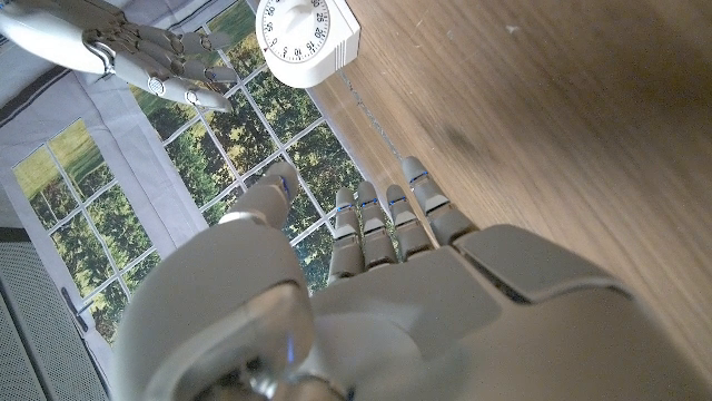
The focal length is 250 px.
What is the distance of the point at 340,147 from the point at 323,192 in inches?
4.42

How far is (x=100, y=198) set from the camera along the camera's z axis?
66.4 centimetres

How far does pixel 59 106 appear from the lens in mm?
682

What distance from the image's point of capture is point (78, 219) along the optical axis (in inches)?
26.23

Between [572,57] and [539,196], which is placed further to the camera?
[539,196]

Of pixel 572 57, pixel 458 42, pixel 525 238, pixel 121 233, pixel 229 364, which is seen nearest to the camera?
pixel 229 364

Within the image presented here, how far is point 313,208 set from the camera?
62.5 cm

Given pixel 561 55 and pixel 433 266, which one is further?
pixel 561 55

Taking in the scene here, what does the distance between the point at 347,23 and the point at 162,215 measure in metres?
0.668

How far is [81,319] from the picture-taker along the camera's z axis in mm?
652

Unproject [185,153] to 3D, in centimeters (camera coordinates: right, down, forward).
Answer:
(-43.5, -12.8, 65.6)

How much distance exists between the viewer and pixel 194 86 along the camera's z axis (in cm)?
25.2

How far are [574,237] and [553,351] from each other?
138 mm

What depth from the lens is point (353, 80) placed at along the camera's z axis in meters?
0.332

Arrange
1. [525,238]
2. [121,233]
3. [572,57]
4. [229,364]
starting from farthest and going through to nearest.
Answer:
[121,233], [572,57], [525,238], [229,364]

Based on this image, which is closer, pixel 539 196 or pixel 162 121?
pixel 539 196

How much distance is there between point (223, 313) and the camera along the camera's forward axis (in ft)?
0.152

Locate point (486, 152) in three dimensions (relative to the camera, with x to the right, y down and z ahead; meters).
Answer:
(0.095, -0.034, 0.173)

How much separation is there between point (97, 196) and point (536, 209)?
942 millimetres

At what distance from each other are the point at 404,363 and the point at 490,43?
0.141 metres

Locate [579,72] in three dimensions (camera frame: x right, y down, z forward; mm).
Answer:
(90, -48, 98)

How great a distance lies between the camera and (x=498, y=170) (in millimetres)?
172

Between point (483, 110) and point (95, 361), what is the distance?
98.9cm
